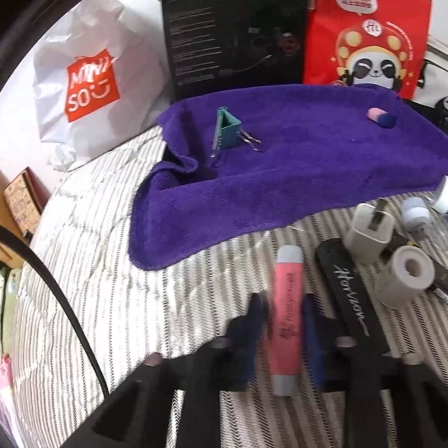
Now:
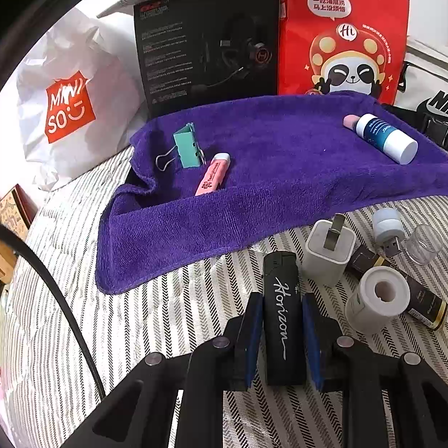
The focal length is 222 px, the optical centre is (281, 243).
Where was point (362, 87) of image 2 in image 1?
[384, 81]
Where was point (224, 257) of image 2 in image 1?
[268, 232]
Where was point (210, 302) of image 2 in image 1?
[258, 278]
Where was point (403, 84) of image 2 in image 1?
[422, 81]
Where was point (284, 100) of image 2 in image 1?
[312, 90]
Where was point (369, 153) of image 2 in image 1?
[394, 145]
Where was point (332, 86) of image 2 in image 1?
[356, 78]
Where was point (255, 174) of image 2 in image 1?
[291, 158]
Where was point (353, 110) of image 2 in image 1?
[376, 103]
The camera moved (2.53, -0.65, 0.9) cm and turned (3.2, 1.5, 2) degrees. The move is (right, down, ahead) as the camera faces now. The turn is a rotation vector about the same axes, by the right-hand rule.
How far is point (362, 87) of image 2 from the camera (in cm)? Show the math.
Match in image 1: (384, 81)
Lens distortion: too large to triangulate
Estimated depth ≈ 29.5 cm
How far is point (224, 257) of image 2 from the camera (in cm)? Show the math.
Match in image 1: (268, 232)
Lens distortion: small
Corrected for the turn = (268, 232) rotated by (-3.2, -1.5, -2) degrees = (262, 245)
Parallax in x = 262 - 224 = 38 px
Pixels from centre = 262 - 281 = -19 px
Depth = (focal length · move right - pixels from centre · move ahead) / parallax = (222 · 2.53 - (-19) · 0.9) / 38 = (561.66 - (-17.1)) / 38 = 578.76 / 38 = 15.2 cm
